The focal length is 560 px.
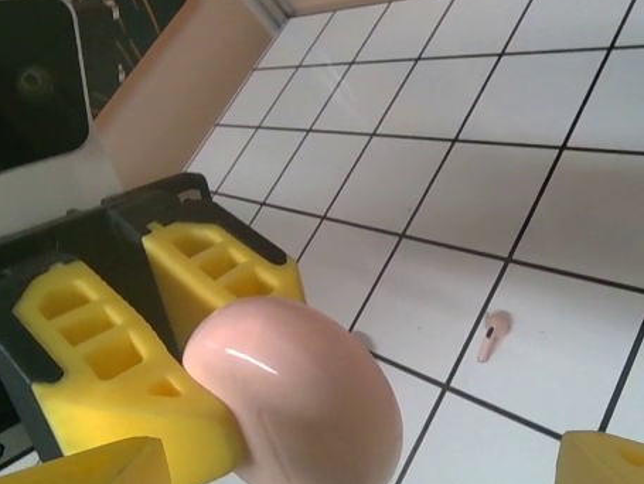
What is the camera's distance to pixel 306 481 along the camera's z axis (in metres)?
0.105

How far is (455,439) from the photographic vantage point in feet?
1.126

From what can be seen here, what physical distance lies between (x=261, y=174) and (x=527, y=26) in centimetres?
31.6

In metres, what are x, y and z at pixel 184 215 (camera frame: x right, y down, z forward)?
(-0.038, -0.007, 0.159)

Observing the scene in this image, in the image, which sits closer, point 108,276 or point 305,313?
point 305,313

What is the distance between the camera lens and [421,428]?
361mm

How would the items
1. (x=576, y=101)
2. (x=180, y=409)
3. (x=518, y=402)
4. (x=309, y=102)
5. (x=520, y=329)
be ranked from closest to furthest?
(x=180, y=409) → (x=518, y=402) → (x=520, y=329) → (x=576, y=101) → (x=309, y=102)

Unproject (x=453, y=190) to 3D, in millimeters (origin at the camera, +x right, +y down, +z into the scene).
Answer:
(109, -42, 458)

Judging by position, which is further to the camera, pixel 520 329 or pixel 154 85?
pixel 154 85

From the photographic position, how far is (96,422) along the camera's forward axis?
0.344ft

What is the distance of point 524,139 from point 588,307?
160 mm

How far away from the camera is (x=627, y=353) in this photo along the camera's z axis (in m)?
0.310

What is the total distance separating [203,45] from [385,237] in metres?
0.502

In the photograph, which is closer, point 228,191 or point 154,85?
point 228,191

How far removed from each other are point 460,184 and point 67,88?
14.14 inches

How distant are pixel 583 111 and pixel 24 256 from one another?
0.403 metres

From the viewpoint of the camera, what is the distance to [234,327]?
0.343 feet

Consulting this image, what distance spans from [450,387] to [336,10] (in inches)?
22.31

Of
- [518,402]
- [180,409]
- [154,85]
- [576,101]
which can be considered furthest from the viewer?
[154,85]

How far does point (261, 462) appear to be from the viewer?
0.351 feet

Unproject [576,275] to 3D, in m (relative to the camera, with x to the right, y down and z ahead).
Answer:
(0.165, 0.022, 0.354)

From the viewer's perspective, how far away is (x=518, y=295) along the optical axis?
37.1cm

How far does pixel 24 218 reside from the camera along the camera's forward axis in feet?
0.524
